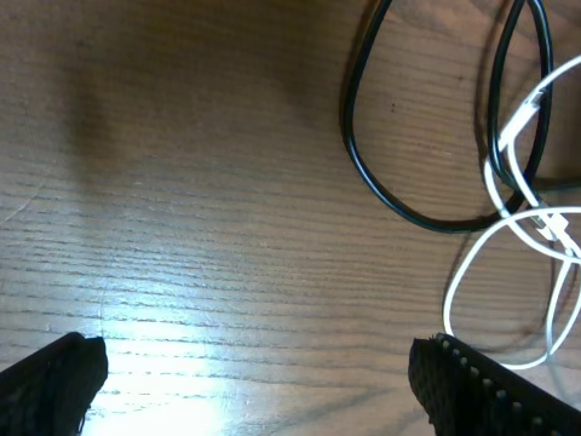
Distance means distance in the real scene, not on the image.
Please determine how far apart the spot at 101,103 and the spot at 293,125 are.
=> Around 78 millimetres.
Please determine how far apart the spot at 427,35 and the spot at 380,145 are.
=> Around 54 millimetres.
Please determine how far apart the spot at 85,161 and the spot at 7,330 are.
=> Around 74 millimetres.
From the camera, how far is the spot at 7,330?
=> Around 146 millimetres.
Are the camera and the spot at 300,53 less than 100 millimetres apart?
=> No.
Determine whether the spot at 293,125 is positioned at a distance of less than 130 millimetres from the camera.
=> No.
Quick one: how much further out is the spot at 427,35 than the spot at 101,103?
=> Around 43 millimetres.
